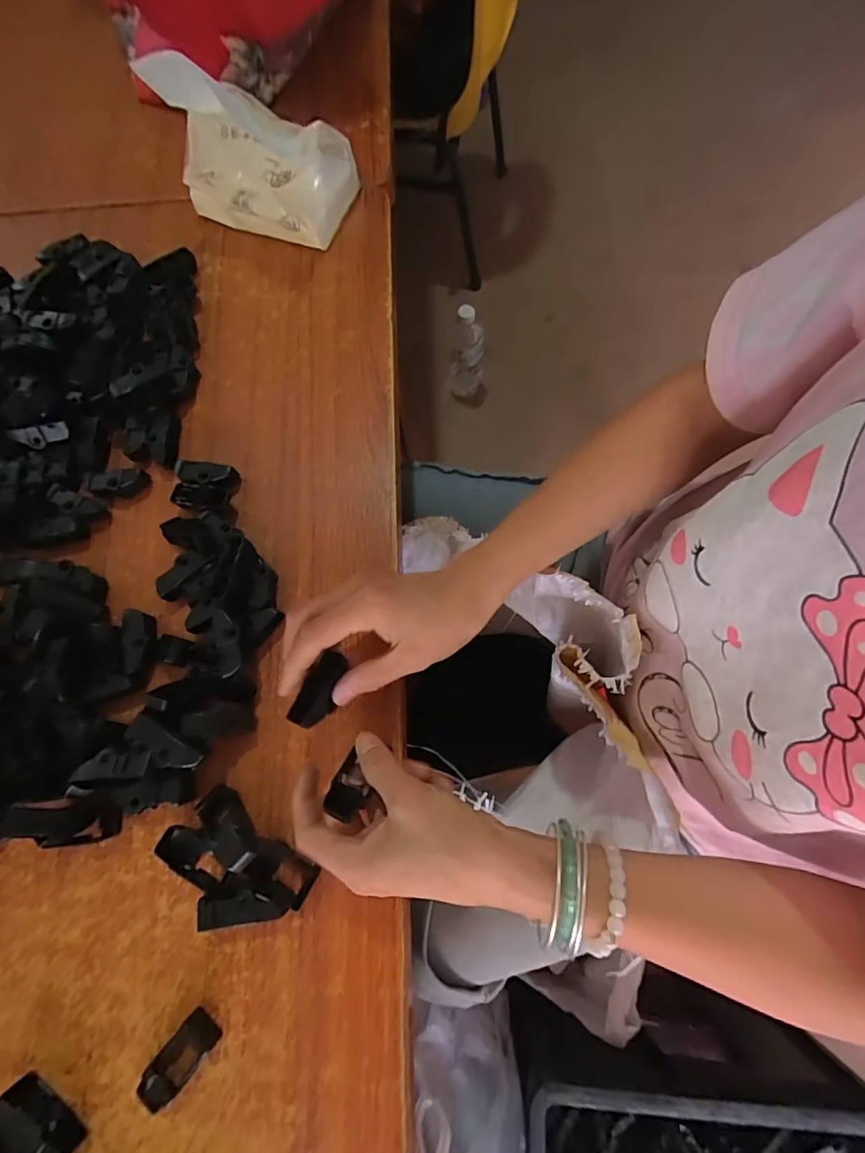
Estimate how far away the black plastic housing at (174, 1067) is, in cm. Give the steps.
Endpoints: (213, 1018), (143, 1106)
Real span ~ 6.4 cm
Apparent span = sqrt((213 - 143)**2 + (1106 - 1018)**2) = 112 px
Focal length ~ 490 px
Depth = focal length * real span / apparent span = 490 * 6.4 / 112 = 28.0 cm
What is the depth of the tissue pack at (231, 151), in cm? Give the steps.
Endpoints: (131, 71), (359, 180)
Real span ~ 21.0 cm
Apparent span = sqrt((359 - 131)**2 + (180 - 71)**2) = 253 px
Depth = focal length * real span / apparent span = 490 * 21.0 / 253 = 40.7 cm
